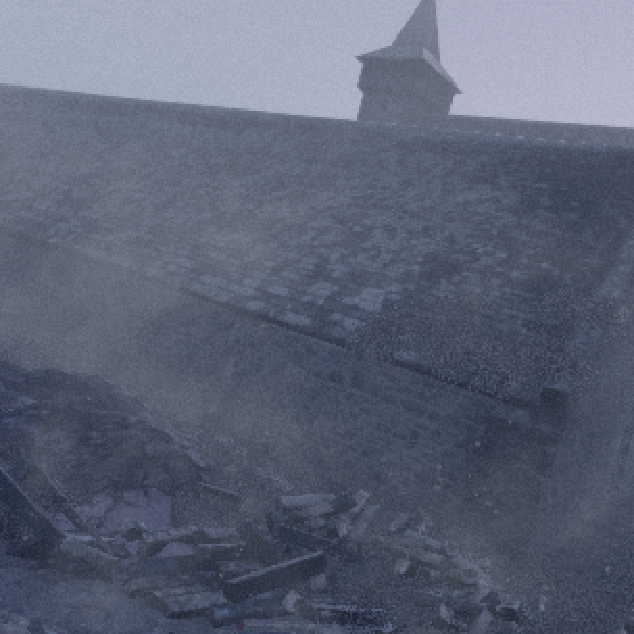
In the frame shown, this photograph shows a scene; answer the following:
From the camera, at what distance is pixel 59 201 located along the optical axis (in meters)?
23.2

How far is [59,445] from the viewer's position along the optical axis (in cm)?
1175

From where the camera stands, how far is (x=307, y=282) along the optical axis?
51.7 ft

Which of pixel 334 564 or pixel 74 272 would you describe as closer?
pixel 334 564

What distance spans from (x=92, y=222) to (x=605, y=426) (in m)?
15.8

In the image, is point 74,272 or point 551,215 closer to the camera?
point 551,215

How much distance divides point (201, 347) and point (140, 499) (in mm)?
6584

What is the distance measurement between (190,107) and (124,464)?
1995 cm

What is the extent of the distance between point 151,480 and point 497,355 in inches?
244

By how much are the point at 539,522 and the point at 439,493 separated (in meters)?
2.02

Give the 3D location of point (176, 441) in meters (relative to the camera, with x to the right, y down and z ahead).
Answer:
(-2.36, 2.14, 12.17)

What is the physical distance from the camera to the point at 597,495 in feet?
48.3

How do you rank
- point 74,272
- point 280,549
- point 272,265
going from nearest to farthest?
point 280,549 → point 272,265 → point 74,272

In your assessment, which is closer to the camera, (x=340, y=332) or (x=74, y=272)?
(x=340, y=332)

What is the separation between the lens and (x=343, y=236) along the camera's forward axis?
1687 centimetres

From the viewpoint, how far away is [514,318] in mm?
12830

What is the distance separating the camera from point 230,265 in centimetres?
1724

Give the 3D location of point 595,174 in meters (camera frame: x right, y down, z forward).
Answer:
(7.07, -3.63, 15.96)

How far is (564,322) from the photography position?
40.5 ft

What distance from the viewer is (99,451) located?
1160cm

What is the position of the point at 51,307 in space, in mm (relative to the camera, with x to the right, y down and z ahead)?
(-7592, -318, 20879)

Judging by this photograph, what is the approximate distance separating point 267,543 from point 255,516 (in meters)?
1.52

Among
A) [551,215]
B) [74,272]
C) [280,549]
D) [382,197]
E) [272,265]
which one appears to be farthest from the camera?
[74,272]
